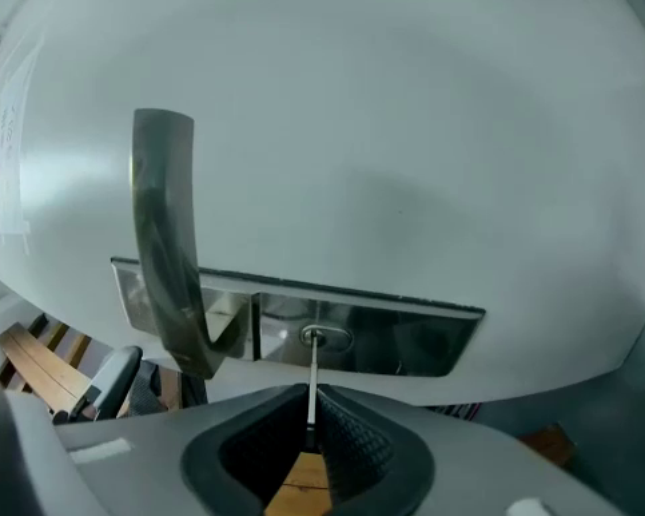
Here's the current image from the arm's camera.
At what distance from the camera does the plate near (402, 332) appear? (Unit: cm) 13.3
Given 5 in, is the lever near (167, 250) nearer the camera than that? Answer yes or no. Yes
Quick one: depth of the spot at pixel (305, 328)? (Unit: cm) 13.4
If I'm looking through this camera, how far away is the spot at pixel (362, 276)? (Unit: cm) 12.8
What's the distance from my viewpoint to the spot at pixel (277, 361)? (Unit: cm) 14.4
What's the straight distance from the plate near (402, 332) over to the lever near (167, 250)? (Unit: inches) 5.8
